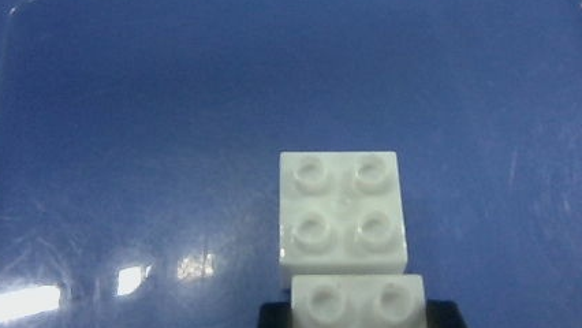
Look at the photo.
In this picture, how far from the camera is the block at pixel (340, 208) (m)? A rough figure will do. About 0.16 m from the camera.
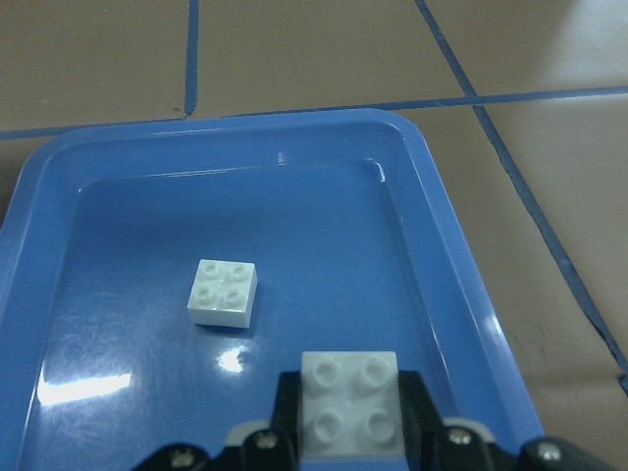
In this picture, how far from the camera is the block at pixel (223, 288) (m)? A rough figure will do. About 0.25 m from the camera.
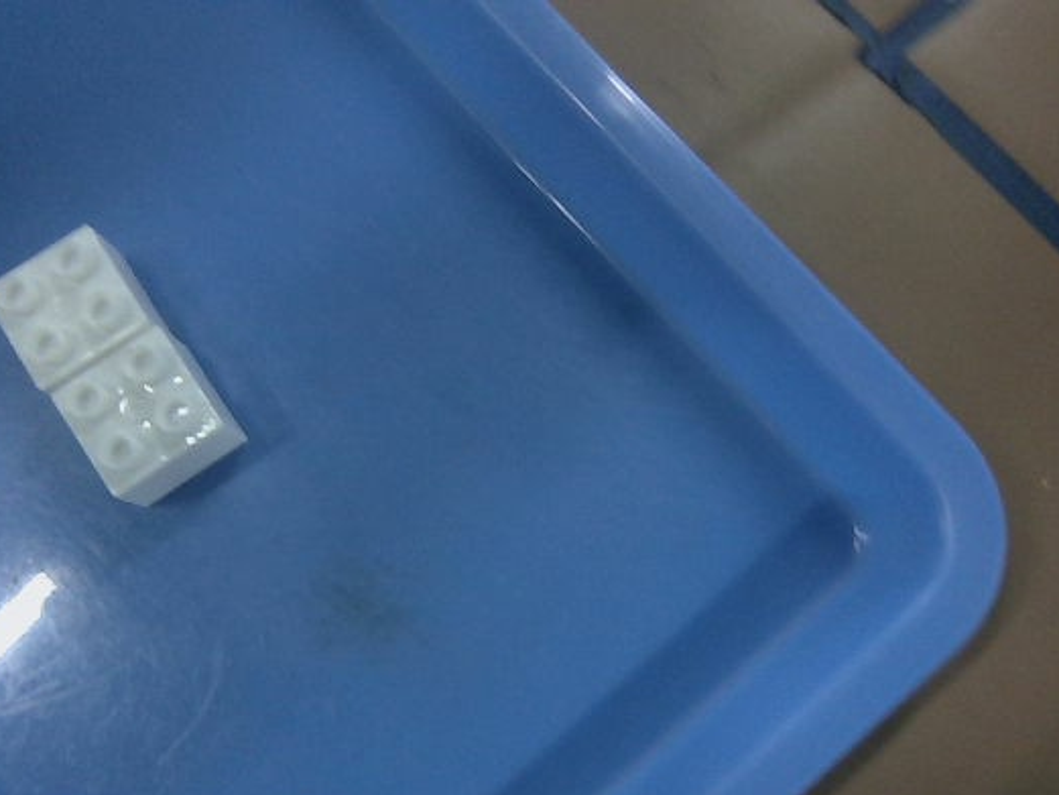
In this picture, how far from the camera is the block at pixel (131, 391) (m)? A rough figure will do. About 0.23 m from the camera.
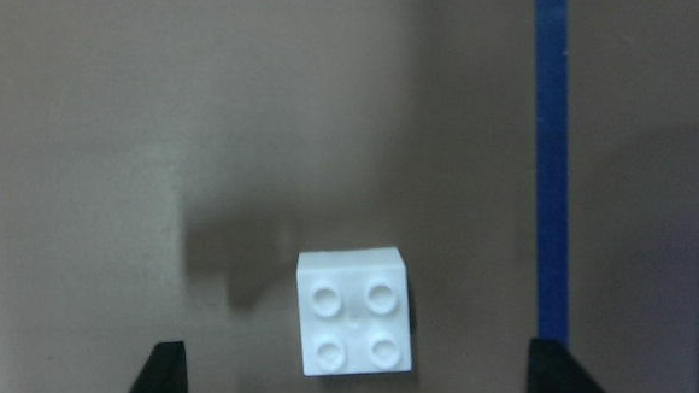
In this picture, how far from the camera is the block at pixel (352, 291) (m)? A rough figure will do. About 0.16 m from the camera.
